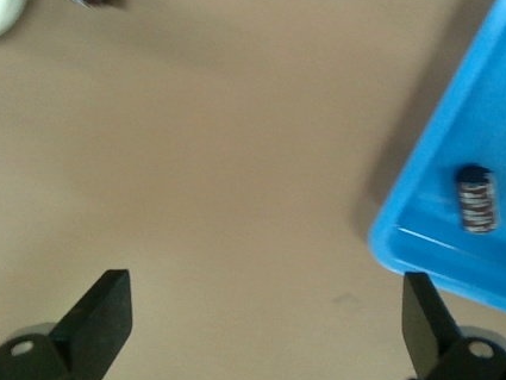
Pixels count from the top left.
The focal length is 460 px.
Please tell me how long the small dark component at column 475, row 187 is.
5 centimeters
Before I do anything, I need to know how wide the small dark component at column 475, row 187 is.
3 centimeters
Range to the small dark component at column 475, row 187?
35 centimeters
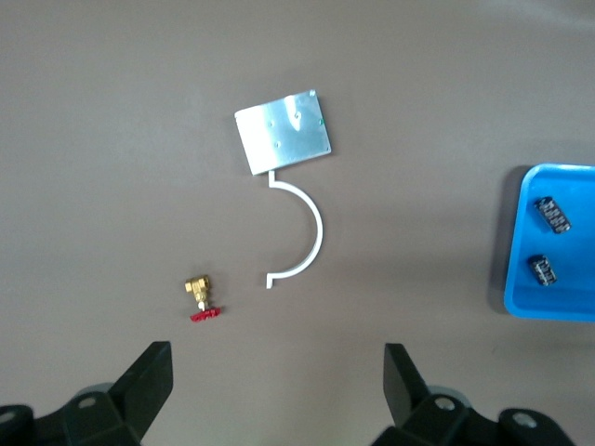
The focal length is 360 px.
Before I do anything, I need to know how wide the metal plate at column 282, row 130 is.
13 centimeters
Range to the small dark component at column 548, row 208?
59 centimeters
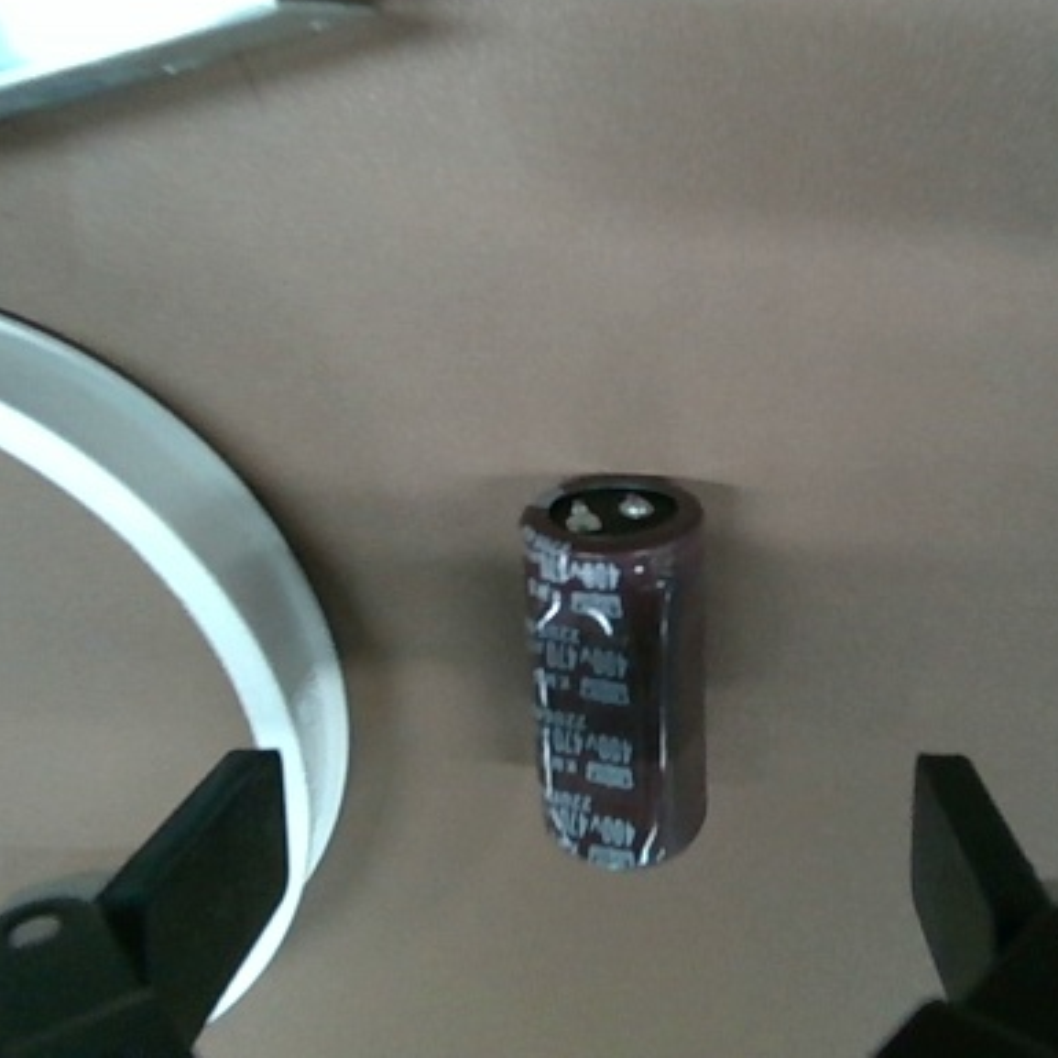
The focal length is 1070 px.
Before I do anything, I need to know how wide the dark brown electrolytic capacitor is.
3 centimeters
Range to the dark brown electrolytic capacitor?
17 centimeters
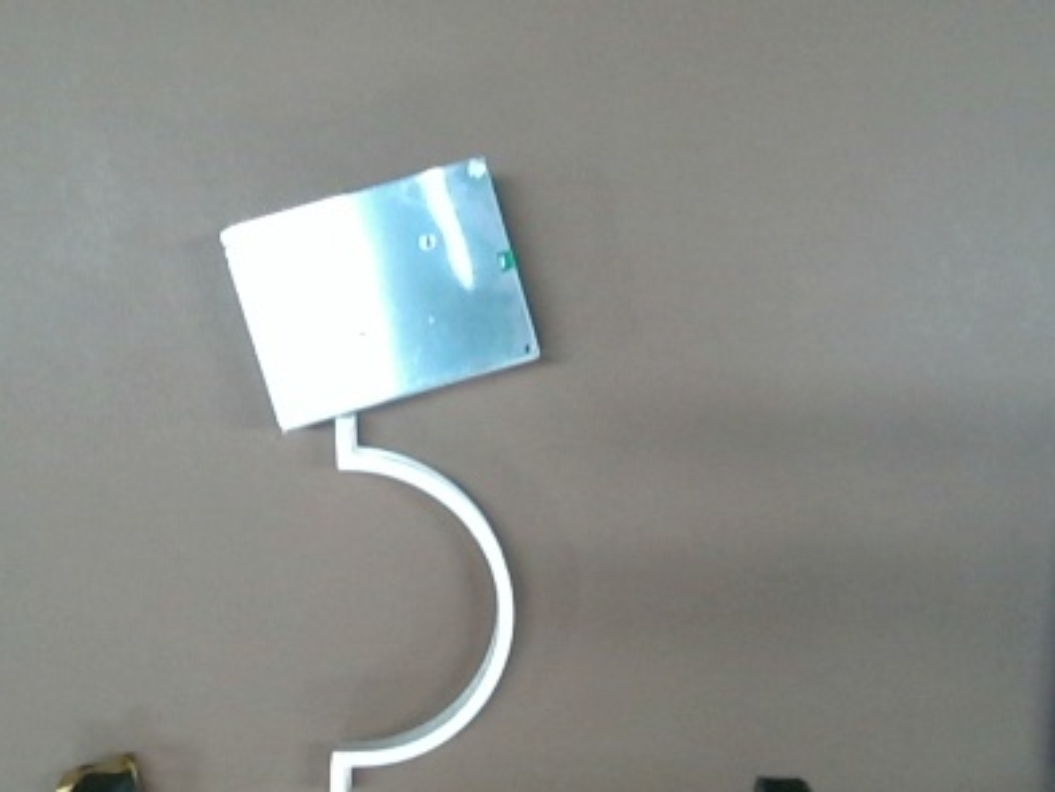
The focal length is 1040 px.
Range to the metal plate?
50 centimeters
